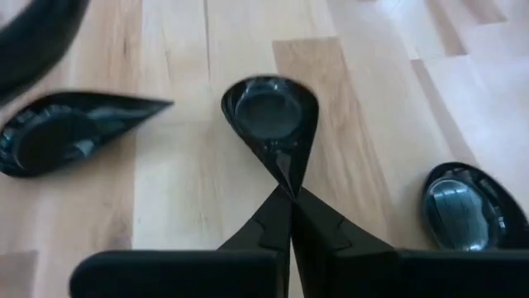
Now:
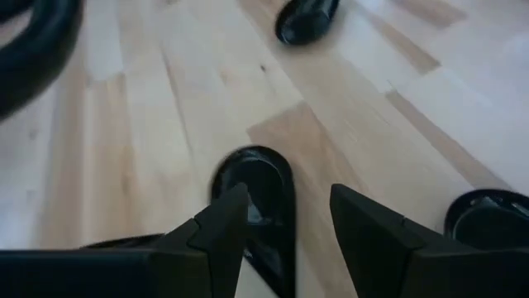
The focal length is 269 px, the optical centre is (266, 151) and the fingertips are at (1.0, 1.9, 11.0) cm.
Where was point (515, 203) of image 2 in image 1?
[482, 180]
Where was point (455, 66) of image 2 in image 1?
[478, 59]
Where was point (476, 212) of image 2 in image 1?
[450, 179]
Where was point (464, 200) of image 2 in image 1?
[445, 167]
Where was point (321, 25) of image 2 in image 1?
out of view
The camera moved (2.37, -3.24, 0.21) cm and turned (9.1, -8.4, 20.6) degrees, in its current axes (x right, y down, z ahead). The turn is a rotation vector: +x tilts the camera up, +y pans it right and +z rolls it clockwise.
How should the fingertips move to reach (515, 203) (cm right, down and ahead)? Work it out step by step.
Same point in image 1: (482, 180)
Lens distortion: small
Corrected for the turn = (482, 180) rotated by (-9.1, 8.4, -20.6) degrees = (561, 132)
Shift in y = 132 - 203 = -71 px
Pixels from centre = 132 - 151 = -19 px
Depth = (focal length * move down - pixels from centre * move ahead) / shift = (269 * (-3.24) - (-19) * 0.21) / (-71) = (-871.56 - (-3.99)) / (-71) = -867.57 / (-71) = 12.2 cm
Right of the camera: about 11.5 cm
Down from the camera: about 2.4 cm
Offset = (right, down, depth) - fingertips = (11.5, 2.4, 12.2) - (1.0, 1.9, 11.0) = (10.5, 0.5, 1.2) cm
Is that point where the fingertips would close? no
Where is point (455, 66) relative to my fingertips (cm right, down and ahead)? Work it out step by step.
Same point in image 1: (478, 59)
Lens distortion: small
Corrected for the turn = (478, 59) rotated by (-9.1, 8.4, -20.6) degrees = (488, 17)
Shift in y = 17 - 66 = -49 px
Pixels from centre = 17 - 151 = -134 px
Depth = (focal length * move down - pixels from centre * move ahead) / shift = (269 * (-3.24) - (-134) * 0.21) / (-49) = (-871.56 - (-28.14)) / (-49) = -843.42 / (-49) = 17.2 cm
Right of the camera: about 12.3 cm
Down from the camera: about -5.5 cm
Offset = (right, down, depth) - fingertips = (12.3, -5.5, 17.2) - (1.0, 1.9, 11.0) = (11.3, -7.4, 6.2) cm
Is that point where the fingertips would close? no
